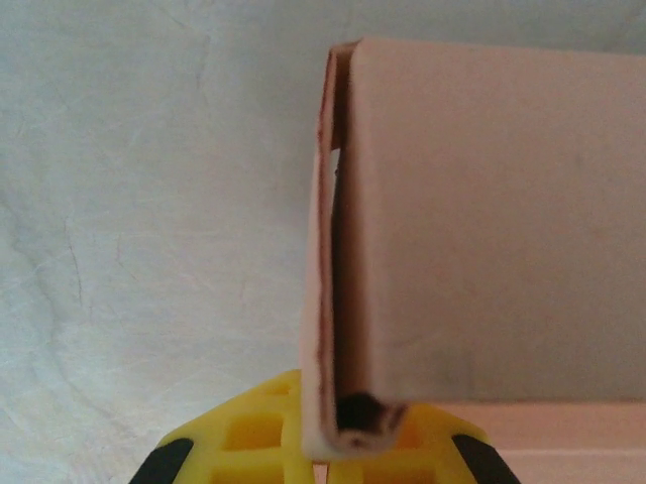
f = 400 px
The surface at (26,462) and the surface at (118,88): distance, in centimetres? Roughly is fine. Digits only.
29
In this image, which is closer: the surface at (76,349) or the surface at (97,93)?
surface at (97,93)
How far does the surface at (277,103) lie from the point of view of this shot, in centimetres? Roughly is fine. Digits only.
9
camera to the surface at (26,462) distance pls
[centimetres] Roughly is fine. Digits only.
26
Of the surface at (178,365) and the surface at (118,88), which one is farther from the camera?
surface at (178,365)
